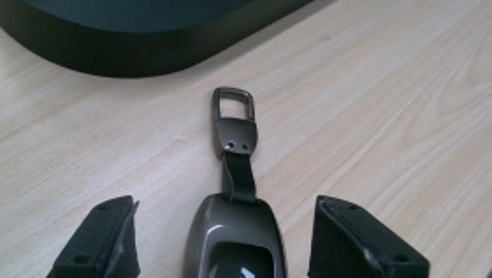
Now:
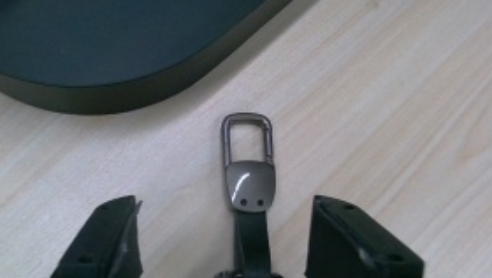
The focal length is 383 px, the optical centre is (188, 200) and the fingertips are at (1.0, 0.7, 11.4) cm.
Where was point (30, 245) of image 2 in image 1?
[35, 167]
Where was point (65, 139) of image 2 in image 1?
[80, 91]
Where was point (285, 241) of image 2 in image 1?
[266, 188]
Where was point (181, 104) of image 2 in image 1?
[179, 80]
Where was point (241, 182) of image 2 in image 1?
[229, 131]
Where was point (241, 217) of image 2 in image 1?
[228, 158]
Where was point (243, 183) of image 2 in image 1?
[230, 132]
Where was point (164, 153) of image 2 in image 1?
[164, 111]
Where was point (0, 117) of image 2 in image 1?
[26, 68]
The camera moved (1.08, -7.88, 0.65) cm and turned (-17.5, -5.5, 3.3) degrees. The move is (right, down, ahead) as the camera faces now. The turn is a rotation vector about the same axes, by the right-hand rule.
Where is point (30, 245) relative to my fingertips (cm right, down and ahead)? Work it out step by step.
Same point in image 1: (35, 167)
Lens distortion: small
With the camera's turn undone = (35, 167) rotated by (17.5, 5.5, -3.3) degrees = (62, 54)
Disparity in y = 54 - 245 = -191 px
Pixels from centre = 54 - 200 = -146 px
Depth = (focal length * move down - pixels from centre * move ahead) / disparity = (383 * (-7.88) - (-146) * 0.65) / (-191) = (-3018.04 - (-94.9)) / (-191) = -2923.14 / (-191) = 15.3 cm
Right of the camera = (x - centre x) * depth / focal length = (30 - 188) * 15.3 / 383 = -6.3 cm
Down from the camera = (y - centre y) * depth / focal length = (245 - 200) * 15.3 / 383 = 1.8 cm
Offset = (right, down, depth) - fingertips = (-6.3, 1.8, 15.3) - (1.0, 0.7, 11.4) = (-7.3, 1.1, 3.9) cm
Between the fingers? no
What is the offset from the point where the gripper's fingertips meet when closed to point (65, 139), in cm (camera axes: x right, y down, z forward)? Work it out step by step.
Same point in image 1: (80, 91)
Lens distortion: small
With the camera's turn undone = (80, 91) rotated by (17.5, 5.5, -3.3) degrees = (96, -41)
Disparity in y = -41 - 139 = -180 px
Pixels from centre = -41 - 200 = -241 px
Depth = (focal length * move down - pixels from centre * move ahead) / disparity = (383 * (-7.88) - (-241) * 0.65) / (-180) = (-3018.04 - (-156.65)) / (-180) = -2861.39 / (-180) = 15.9 cm
Right of the camera = (x - centre x) * depth / focal length = (65 - 188) * 15.9 / 383 = -5.1 cm
Down from the camera = (y - centre y) * depth / focal length = (139 - 200) * 15.9 / 383 = -2.5 cm
Offset = (right, down, depth) - fingertips = (-5.1, -2.5, 15.9) - (1.0, 0.7, 11.4) = (-6.1, -3.2, 4.5) cm
Between the fingers? no
